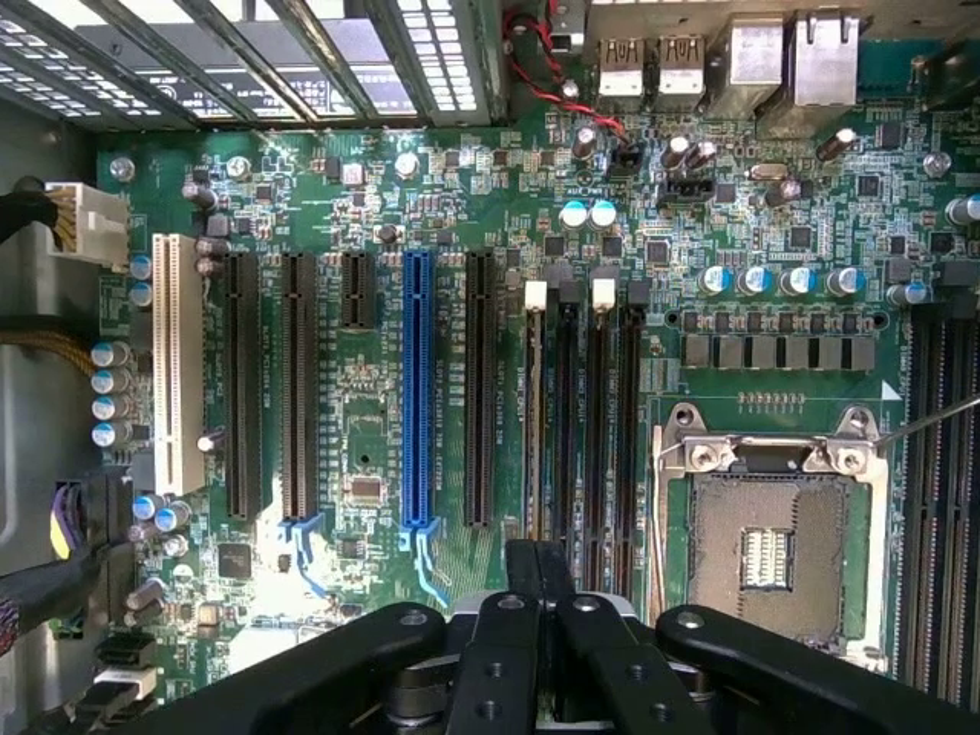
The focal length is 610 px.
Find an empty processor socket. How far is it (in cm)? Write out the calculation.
Pixel: (769, 529)
Opposite edges: (691, 552), (845, 559)
Apparent size = √((845 - 691)² + (559 - 552)²) = 154 px
Physical size ≈ 5.1 cm
Depth = focal length · physical size / apparent size = 610 · 5.1 / 154 = 20.2 cm
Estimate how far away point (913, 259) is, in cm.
19.3
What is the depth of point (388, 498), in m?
0.209
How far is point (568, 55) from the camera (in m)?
0.179
